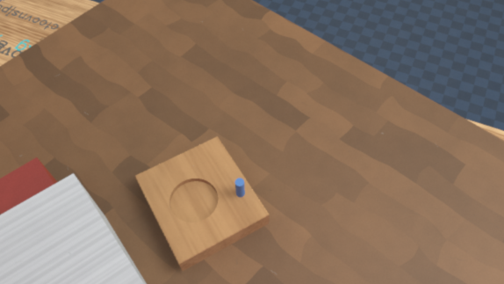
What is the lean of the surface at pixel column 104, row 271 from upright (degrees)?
63°.
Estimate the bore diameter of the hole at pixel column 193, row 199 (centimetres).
3.4 centimeters.
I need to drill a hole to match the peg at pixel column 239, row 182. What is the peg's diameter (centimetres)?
0.6 centimeters.
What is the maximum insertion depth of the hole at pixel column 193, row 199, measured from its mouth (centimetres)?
0.4 centimeters.
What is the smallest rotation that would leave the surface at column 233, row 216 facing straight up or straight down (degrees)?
0°.
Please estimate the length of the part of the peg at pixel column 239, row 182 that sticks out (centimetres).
1.7 centimeters.
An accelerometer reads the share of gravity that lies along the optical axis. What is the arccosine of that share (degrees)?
34°.
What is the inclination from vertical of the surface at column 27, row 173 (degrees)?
90°.
